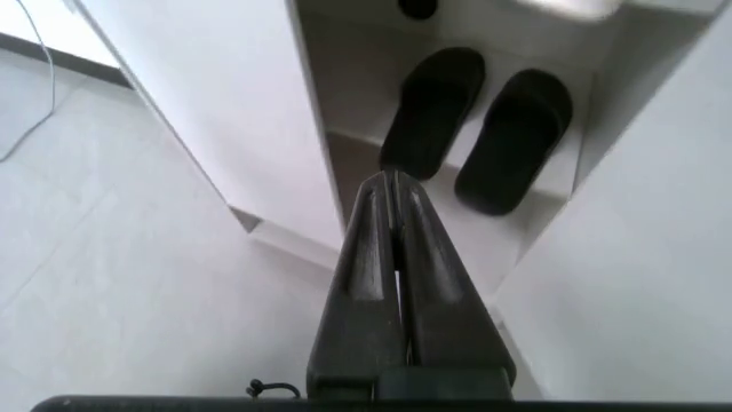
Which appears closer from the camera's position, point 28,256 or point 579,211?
point 579,211

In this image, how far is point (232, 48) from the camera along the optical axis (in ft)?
1.161

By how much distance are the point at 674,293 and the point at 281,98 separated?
385mm

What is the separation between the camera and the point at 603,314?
374mm

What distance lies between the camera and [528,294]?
1.662 ft

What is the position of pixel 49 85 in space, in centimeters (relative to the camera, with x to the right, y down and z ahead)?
(-103.0, -39.2, 122.7)

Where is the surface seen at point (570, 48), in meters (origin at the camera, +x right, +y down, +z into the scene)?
(0.300, -0.226, 0.539)

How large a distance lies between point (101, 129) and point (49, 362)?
2.129 feet

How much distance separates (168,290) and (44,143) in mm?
677

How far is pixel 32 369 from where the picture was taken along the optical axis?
808 mm

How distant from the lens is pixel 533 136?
47.4 centimetres

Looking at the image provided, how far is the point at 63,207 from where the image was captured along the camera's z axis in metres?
0.996

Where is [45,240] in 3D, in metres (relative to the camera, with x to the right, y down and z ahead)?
(-0.813, 0.093, 0.954)

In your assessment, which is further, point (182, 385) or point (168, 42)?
point (182, 385)

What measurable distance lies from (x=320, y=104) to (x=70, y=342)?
78.9 cm

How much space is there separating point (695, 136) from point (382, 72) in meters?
0.408

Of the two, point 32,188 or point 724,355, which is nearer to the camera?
point 724,355

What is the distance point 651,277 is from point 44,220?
1272 mm

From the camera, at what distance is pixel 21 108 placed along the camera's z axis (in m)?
1.193

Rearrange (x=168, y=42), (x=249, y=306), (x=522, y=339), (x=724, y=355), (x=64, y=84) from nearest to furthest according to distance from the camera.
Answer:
(x=724, y=355), (x=168, y=42), (x=522, y=339), (x=249, y=306), (x=64, y=84)

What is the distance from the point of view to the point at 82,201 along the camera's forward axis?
3.274ft

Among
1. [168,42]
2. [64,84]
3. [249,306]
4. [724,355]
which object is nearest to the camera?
[724,355]

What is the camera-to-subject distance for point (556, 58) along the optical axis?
557mm
